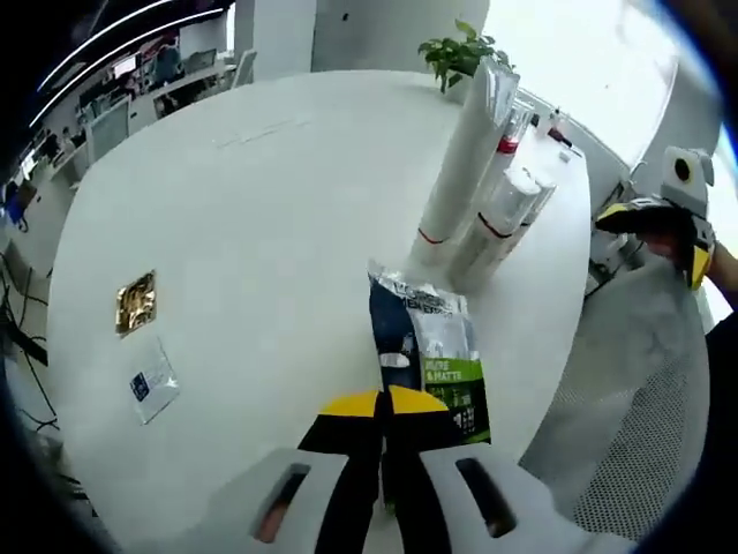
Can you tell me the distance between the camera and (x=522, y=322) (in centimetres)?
22.0

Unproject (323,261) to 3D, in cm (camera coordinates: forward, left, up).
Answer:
(22.2, 4.6, 1.4)

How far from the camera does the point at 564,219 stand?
14.73 inches

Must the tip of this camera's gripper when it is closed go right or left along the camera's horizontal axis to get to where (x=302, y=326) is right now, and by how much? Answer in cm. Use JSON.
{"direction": "left", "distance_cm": 5.4}

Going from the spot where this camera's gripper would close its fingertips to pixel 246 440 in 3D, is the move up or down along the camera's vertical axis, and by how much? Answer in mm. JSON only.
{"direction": "down", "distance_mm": 67}

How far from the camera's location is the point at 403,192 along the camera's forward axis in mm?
302

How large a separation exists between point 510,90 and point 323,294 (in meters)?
0.216

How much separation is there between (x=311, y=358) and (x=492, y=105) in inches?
8.39

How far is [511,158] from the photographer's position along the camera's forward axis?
0.566 ft

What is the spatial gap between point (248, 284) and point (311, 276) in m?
0.059

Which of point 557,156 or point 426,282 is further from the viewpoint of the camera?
point 557,156

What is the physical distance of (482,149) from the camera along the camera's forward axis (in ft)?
0.448

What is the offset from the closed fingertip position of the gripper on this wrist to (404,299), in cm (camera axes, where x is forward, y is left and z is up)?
(2.4, -2.1, 3.7)

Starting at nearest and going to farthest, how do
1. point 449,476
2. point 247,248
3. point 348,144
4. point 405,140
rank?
point 449,476 → point 247,248 → point 348,144 → point 405,140

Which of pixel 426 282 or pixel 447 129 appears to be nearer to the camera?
pixel 426 282

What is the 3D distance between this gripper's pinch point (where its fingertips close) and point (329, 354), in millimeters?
62

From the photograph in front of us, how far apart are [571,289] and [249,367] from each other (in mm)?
395

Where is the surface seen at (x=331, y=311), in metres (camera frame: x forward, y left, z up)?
(0.197, 0.035, -0.028)

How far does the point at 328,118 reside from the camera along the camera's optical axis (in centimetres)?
42.1

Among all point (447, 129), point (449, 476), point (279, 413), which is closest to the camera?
point (449, 476)

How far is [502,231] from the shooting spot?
0.522 feet

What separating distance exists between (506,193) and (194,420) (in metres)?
0.284

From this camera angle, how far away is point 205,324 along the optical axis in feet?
0.553

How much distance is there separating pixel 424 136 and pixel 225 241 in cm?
41.8

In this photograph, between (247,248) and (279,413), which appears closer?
(279,413)

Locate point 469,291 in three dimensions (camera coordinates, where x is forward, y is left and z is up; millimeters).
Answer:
(229, -96, -15)

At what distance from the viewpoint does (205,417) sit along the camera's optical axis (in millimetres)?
129
